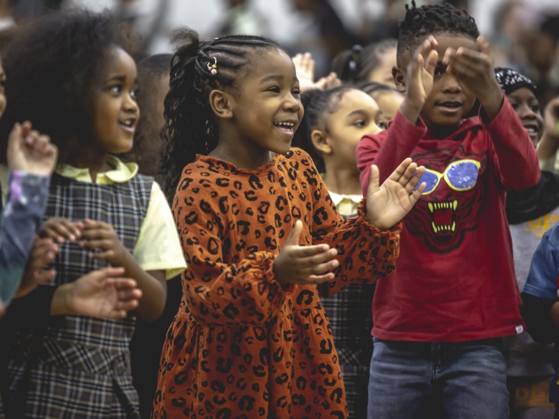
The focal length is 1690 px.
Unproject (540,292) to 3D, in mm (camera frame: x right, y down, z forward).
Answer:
(984, 313, 6377)

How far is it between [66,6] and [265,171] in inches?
33.4

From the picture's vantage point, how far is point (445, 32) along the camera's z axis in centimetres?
624

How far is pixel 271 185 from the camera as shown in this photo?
215 inches

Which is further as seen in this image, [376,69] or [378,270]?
[376,69]

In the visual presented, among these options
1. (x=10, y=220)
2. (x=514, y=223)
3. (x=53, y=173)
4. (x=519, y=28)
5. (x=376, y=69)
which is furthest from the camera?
(x=519, y=28)

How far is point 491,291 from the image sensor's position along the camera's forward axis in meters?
6.05

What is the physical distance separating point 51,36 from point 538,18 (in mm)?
10733

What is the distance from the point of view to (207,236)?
5136mm

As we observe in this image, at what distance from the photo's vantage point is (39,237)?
4.54 metres

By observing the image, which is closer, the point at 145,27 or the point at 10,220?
the point at 10,220

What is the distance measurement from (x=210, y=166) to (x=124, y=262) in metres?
0.80

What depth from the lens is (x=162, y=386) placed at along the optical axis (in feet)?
17.8

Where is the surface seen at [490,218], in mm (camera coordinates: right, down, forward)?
(765, 34, 6123)

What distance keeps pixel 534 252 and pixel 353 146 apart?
135cm

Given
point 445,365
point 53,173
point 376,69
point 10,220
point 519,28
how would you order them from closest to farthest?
point 10,220 → point 53,173 → point 445,365 → point 376,69 → point 519,28

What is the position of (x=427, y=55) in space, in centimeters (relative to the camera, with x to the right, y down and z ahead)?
(49, -51, 558)

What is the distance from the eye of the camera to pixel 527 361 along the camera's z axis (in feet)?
23.1

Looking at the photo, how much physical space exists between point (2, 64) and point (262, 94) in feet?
2.88

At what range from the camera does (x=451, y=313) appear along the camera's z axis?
19.6 ft

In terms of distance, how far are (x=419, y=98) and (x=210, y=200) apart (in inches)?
30.1

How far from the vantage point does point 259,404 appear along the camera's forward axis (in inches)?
201

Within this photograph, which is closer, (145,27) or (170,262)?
(170,262)
